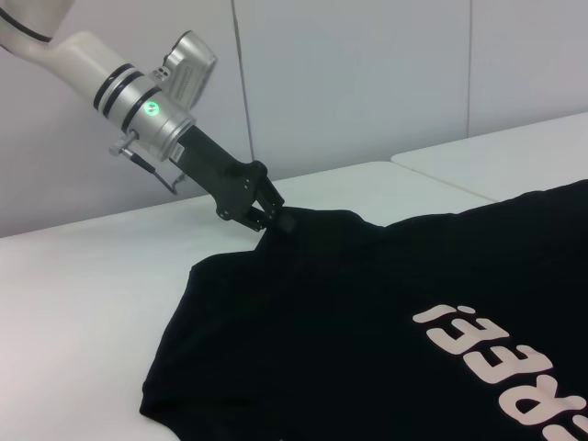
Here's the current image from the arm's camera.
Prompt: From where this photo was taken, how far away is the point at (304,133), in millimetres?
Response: roughly 869mm

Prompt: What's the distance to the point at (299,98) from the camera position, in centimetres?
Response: roughly 85cm

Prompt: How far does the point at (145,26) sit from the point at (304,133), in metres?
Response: roughly 0.27m

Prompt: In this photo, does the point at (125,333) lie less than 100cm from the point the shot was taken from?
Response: yes

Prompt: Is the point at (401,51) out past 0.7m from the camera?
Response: yes

